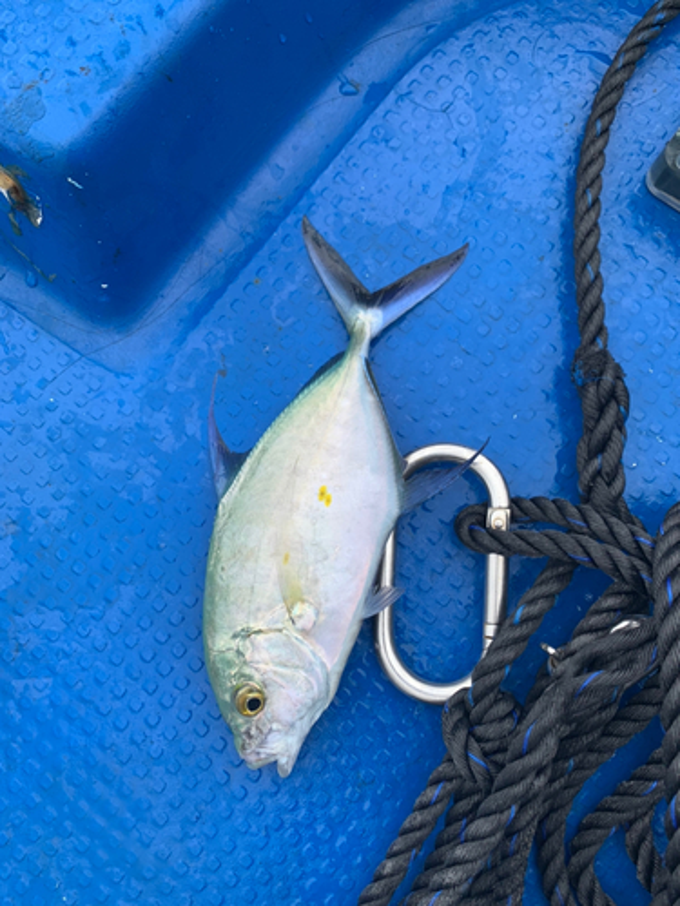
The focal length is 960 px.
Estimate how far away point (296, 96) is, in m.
0.446
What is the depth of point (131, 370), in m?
0.440
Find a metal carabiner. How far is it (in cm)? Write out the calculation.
Pixel: (492, 577)
Edges: (416, 698), (479, 455)
Size in pixels = sqrt((479 - 416)^2 + (698 - 455)^2) = 251 px
Actual size ≈ 10.1 cm
Depth = focal length * actual size / size in pixels = 960 * 10.1 / 251 = 38.6 cm
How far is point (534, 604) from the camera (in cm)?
36.7
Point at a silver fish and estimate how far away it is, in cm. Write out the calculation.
Pixel: (307, 530)
Edges: (247, 763), (378, 290)
Size in pixels = sqrt((378 - 247)^2 + (763 - 290)^2) = 491 px
Actual size ≈ 19.2 cm
Depth = focal length * actual size / size in pixels = 960 * 19.2 / 491 = 37.5 cm
